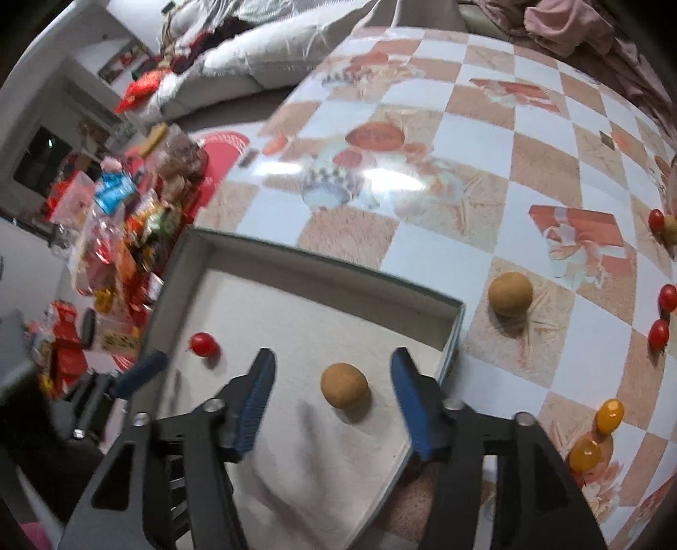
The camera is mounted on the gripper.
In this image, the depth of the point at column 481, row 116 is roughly 6.6 inches.
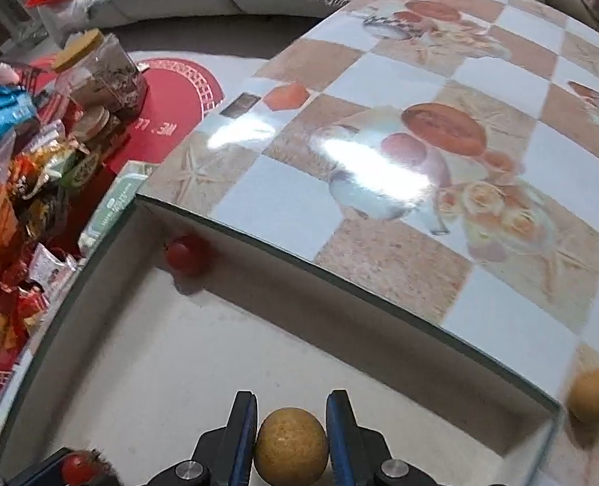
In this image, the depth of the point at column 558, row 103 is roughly 7.6 inches.
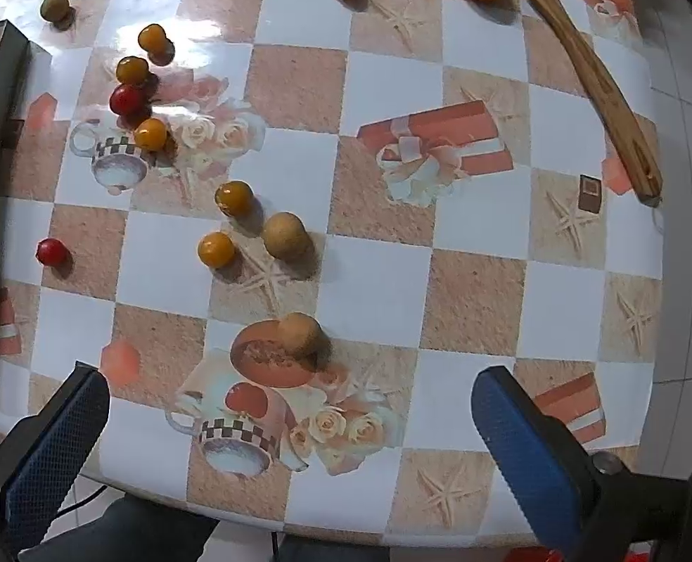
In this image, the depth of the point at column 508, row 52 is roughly 10.6 inches.
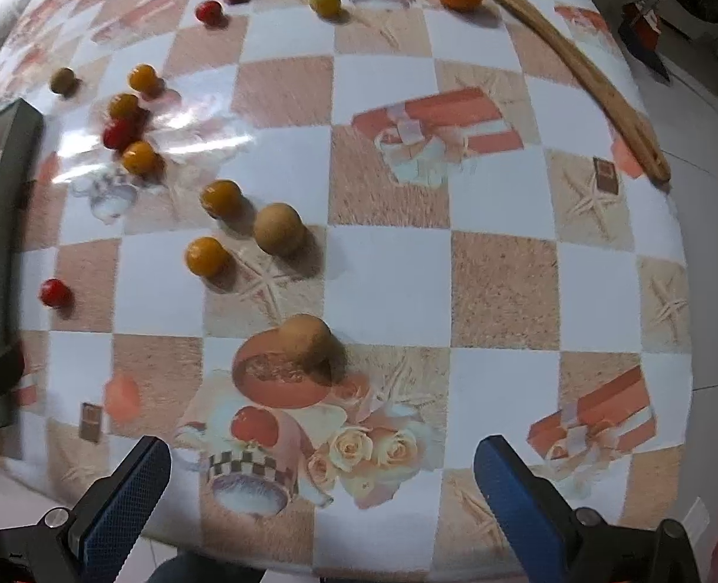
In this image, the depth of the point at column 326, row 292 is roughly 7.4 inches.
